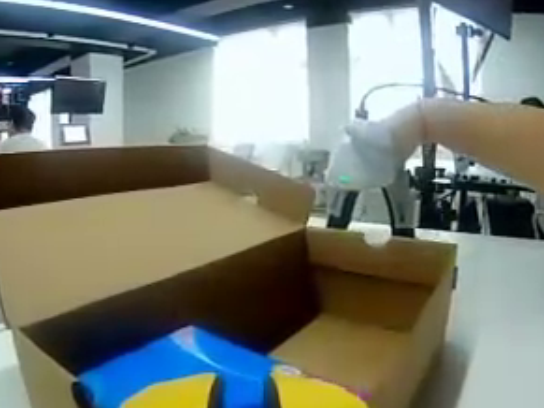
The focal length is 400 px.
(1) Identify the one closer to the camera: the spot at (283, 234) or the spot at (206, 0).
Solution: The spot at (283, 234)
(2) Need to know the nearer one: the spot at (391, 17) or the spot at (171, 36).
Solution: The spot at (391, 17)
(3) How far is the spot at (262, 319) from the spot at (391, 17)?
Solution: 4.89 m
